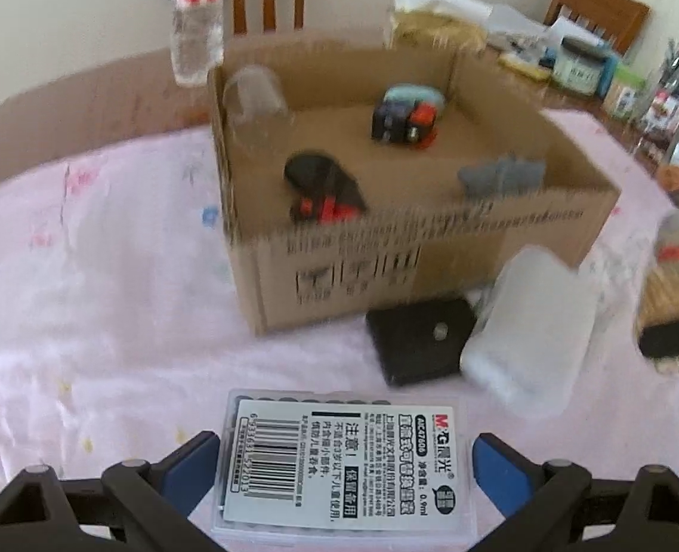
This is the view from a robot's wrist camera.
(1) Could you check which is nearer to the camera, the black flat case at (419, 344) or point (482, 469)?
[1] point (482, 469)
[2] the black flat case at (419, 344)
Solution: 1
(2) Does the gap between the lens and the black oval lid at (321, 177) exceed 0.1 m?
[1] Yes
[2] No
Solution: 1
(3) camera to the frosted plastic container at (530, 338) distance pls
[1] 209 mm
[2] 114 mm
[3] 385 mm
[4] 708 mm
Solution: 1
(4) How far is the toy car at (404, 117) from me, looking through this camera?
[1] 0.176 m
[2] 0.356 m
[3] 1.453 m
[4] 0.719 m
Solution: 2
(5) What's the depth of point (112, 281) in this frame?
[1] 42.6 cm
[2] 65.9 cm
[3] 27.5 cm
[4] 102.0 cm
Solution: 3
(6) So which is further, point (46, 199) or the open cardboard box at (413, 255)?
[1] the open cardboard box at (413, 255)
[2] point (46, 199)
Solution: 2
